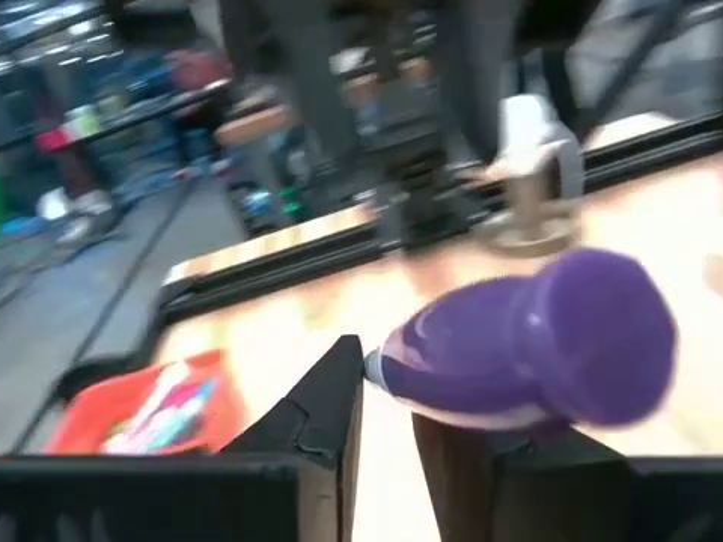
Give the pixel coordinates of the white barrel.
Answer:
(383, 369)

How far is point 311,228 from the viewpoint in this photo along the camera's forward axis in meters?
0.751

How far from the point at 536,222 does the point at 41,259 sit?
4456mm

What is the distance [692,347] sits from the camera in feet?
1.169

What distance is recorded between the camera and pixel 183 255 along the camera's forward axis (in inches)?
125.79

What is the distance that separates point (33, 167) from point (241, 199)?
267.7 centimetres

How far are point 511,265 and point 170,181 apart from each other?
14.103ft

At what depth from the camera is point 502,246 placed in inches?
20.68

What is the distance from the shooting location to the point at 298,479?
0.035 metres

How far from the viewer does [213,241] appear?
3234 mm

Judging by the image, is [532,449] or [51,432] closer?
[532,449]

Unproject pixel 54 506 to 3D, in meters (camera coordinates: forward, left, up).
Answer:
(0.035, 0.023, -0.018)

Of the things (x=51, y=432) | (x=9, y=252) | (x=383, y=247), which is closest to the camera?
(x=383, y=247)

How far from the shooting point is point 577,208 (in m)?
0.563

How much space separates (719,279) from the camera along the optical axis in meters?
0.404

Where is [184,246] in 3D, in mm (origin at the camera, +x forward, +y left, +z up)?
(3319, 1222, 171)

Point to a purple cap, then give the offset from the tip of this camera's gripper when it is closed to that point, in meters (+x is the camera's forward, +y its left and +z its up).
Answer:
[536,354], offset (-0.060, -0.012, 0.012)

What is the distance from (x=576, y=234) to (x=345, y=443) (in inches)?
20.08

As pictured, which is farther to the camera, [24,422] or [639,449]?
[24,422]
